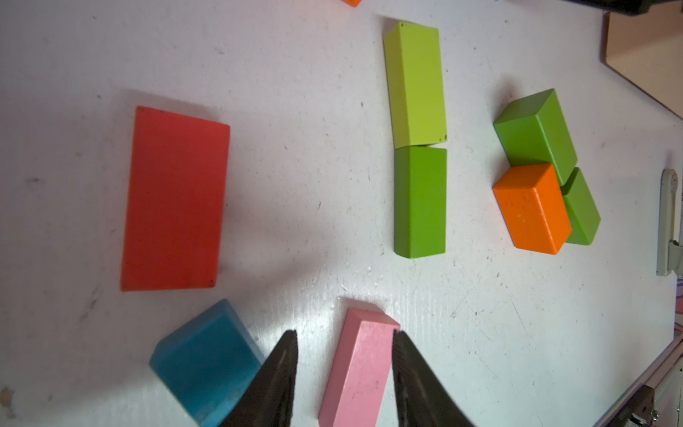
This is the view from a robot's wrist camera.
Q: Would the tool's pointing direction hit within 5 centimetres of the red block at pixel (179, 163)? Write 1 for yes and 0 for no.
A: 0
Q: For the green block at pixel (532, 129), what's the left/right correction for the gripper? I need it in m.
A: Something like 0.13 metres to the right.
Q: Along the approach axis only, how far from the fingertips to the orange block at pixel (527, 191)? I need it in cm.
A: The orange block at pixel (527, 191) is 9 centimetres ahead.
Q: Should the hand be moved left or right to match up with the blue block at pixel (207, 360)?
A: left
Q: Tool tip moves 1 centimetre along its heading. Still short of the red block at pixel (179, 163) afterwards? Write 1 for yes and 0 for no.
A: 1
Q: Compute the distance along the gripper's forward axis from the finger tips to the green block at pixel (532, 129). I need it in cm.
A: 11 centimetres in the pointing direction.
